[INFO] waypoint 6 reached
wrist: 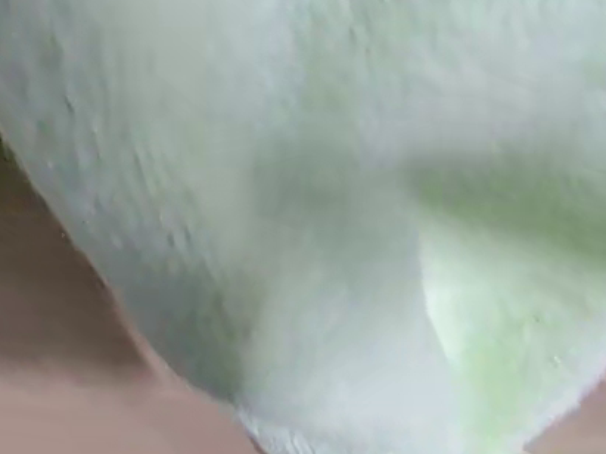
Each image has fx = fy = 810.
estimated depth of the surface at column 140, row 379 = 8.7 inches
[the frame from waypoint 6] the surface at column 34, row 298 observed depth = 7.3 inches
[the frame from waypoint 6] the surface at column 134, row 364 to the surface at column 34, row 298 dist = 1.6 inches
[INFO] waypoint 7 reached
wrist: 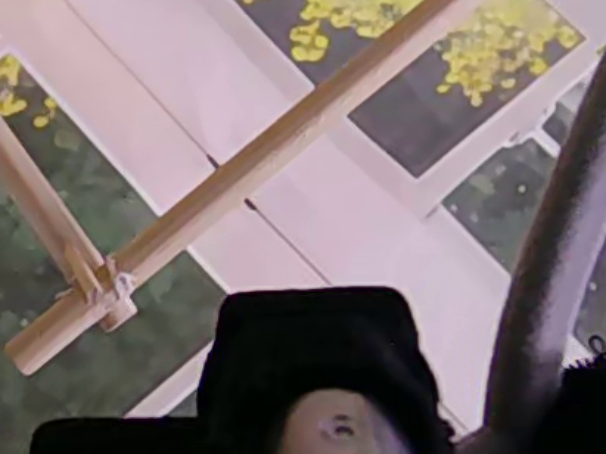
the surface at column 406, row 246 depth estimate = 18.8 inches
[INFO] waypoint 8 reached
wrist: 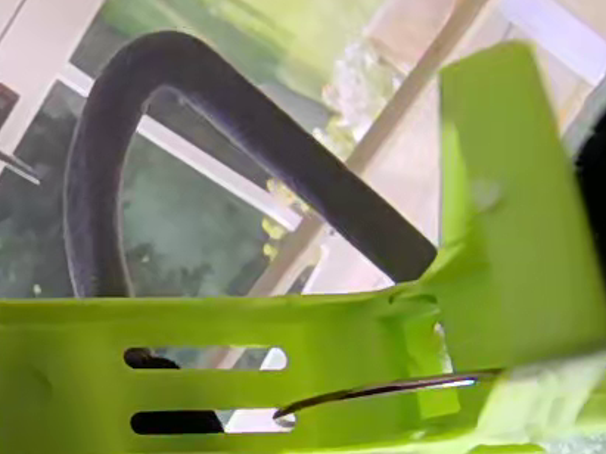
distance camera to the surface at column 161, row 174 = 20.9 inches
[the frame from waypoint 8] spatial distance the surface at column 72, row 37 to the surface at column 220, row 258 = 6.8 inches
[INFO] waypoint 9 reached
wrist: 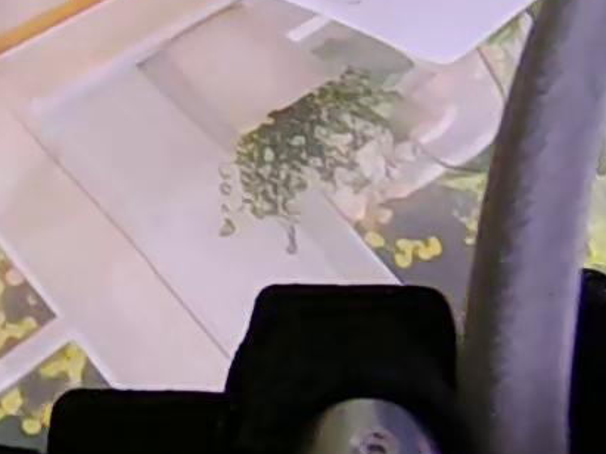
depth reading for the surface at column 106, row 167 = 14.7 inches
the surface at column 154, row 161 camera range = 14.9 inches
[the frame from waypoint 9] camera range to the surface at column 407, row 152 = 15.9 inches
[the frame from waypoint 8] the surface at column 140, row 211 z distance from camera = 20.6 inches
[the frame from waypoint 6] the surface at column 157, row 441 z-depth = 10.6 inches
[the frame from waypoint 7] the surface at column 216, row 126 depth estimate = 18.7 inches
